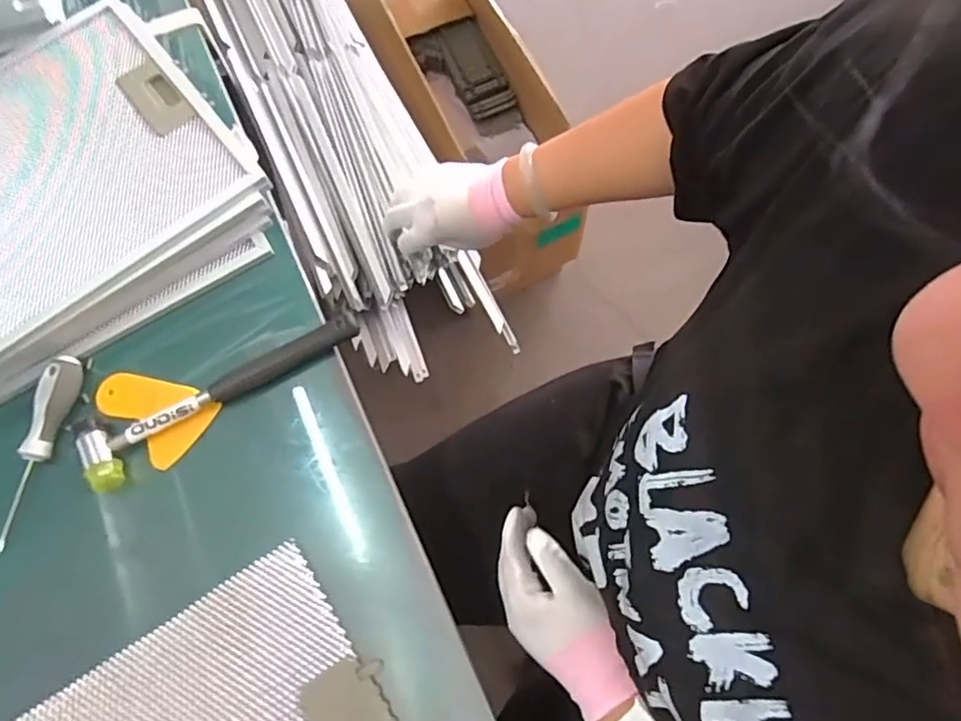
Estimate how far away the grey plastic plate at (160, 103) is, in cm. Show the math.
Opposite edges: (132, 69), (179, 127)
True size across the line of sight ≈ 6.9 cm
Size in the image = √((179 − 132)² + (127 − 69)²) = 75 px
Focal length ≈ 600 px
Depth = focal length × true size / size in the image = 600 × 6.9 / 75 = 55.2 cm
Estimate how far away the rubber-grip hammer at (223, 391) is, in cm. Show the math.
Opposite edges: (88, 483), (351, 314)
True size across the line of sight ≈ 26.2 cm
Size in the image = √((351 − 88)² + (483 − 314)²) = 313 px
Depth = focal length × true size / size in the image = 600 × 26.2 / 313 = 50.2 cm
